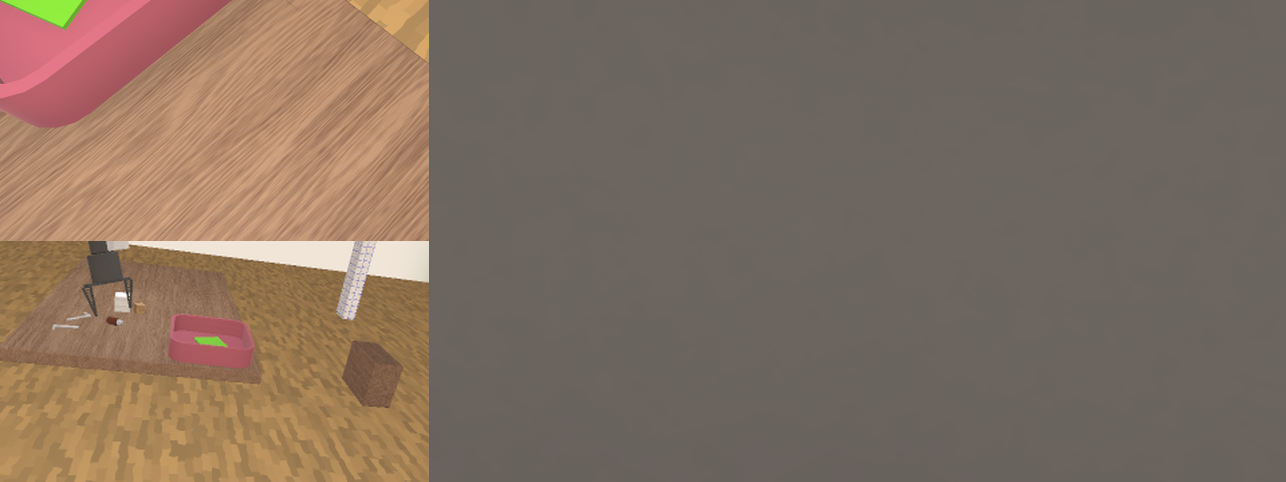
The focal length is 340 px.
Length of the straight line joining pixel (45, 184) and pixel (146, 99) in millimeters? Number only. 74
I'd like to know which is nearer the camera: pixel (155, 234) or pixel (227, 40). pixel (155, 234)
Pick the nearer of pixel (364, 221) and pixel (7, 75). pixel (364, 221)
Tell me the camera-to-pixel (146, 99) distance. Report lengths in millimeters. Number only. 214
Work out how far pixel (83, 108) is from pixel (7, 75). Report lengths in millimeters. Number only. 60
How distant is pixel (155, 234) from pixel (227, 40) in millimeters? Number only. 124
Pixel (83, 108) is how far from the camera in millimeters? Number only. 209
